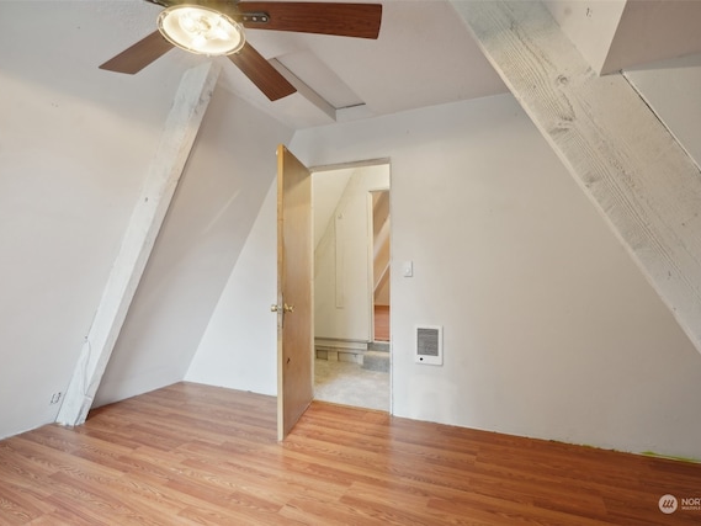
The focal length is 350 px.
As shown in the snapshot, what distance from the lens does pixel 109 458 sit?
214 centimetres

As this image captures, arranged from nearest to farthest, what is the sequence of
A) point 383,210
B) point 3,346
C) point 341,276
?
1. point 3,346
2. point 341,276
3. point 383,210

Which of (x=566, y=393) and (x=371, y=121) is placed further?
(x=371, y=121)

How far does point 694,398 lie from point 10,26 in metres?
3.92

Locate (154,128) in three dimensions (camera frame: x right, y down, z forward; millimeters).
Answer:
(-1235, -850, 2232)

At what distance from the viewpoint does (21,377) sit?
232 centimetres

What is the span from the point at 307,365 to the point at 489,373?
141 cm

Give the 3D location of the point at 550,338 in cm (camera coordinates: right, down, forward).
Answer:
(131, 49, 227)

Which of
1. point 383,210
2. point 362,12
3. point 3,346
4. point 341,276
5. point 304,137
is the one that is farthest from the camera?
point 383,210

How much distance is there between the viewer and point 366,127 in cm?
280

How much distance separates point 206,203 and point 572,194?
8.53 feet

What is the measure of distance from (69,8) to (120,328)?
73.4 inches

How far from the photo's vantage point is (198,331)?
3.47m

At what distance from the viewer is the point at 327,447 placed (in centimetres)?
222

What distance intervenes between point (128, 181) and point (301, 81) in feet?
4.31

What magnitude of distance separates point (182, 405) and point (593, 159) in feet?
10.6

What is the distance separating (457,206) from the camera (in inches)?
98.4

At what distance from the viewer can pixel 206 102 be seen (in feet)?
7.14

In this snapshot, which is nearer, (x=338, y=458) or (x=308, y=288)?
(x=338, y=458)

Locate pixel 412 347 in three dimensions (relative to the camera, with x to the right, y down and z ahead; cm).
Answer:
(47, 64, 263)

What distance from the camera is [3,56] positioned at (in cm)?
157

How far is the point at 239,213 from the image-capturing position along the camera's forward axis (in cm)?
307

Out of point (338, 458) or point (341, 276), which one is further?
point (341, 276)
